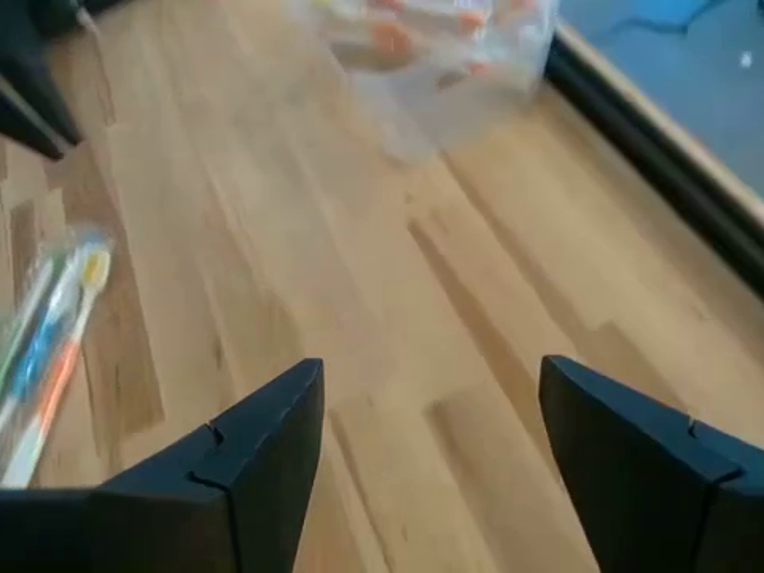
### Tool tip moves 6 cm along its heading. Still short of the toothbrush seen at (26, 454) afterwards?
Yes.

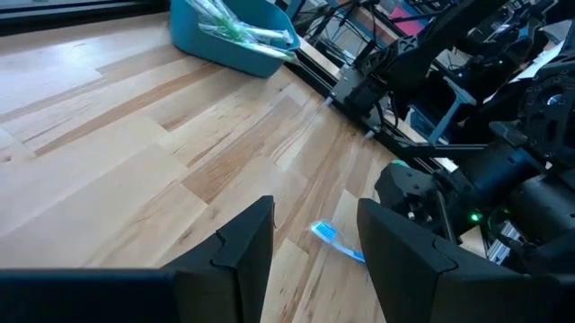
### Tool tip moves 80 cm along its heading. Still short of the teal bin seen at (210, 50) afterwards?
No.

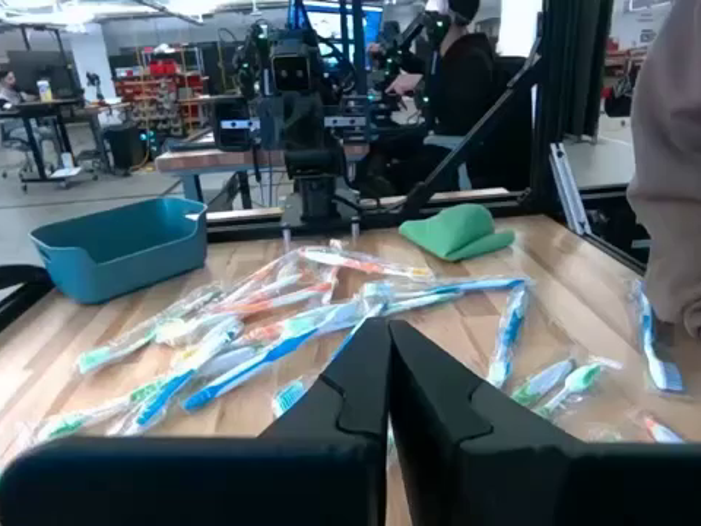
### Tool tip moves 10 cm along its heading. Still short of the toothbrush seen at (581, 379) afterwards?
Yes.

